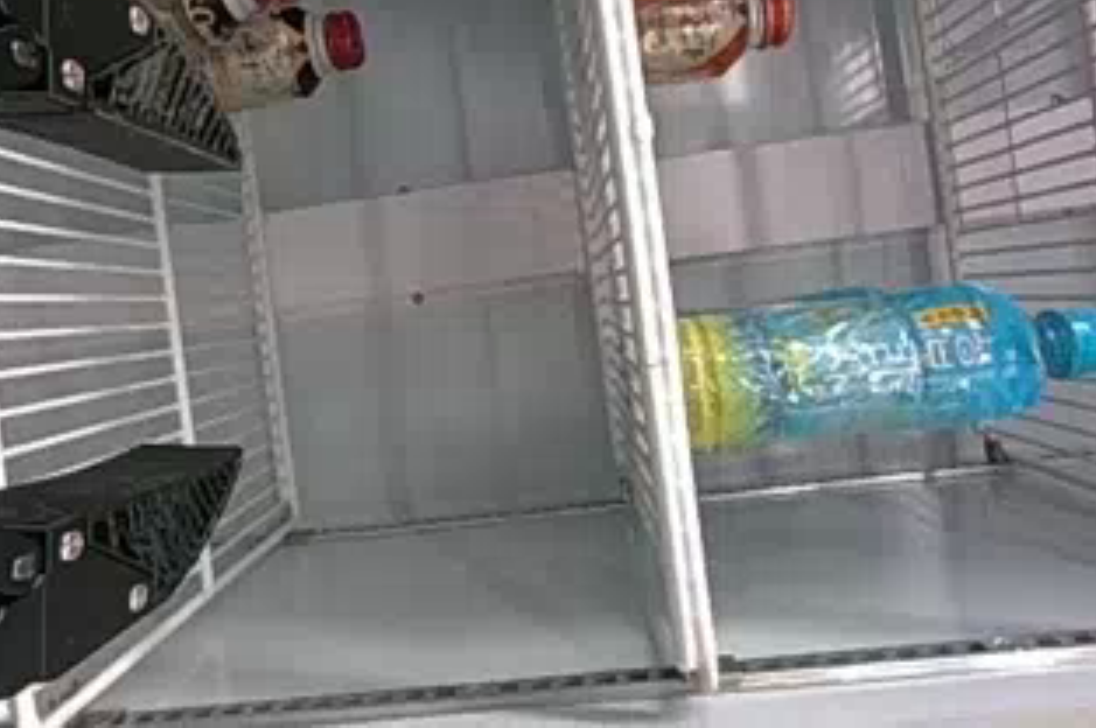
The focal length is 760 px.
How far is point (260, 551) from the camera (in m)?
0.562
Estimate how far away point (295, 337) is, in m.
0.657
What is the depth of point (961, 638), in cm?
32.9
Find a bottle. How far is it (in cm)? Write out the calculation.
Position in the image: (849, 362)
Endpoints: (897, 296), (911, 428)
Size in the image = √((911 - 897)² + (428 - 296)²) = 133 px
True size ≈ 5.9 cm
Depth = focal length × true size / size in the image = 760 × 5.9 / 133 = 33.7 cm
